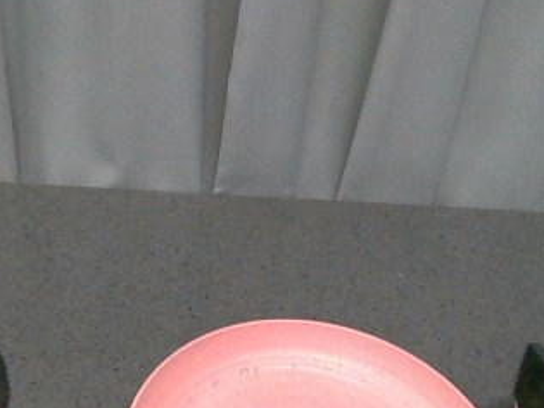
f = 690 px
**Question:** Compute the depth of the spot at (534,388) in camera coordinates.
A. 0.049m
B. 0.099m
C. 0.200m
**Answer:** B

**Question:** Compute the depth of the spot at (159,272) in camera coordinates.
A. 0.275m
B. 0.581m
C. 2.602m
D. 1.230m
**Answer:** B

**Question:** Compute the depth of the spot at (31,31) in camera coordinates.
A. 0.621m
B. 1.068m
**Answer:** A

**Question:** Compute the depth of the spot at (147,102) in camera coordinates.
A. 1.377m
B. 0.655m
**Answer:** B

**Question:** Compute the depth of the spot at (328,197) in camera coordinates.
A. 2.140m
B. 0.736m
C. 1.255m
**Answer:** B

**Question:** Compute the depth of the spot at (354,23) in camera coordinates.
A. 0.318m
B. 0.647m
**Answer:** B

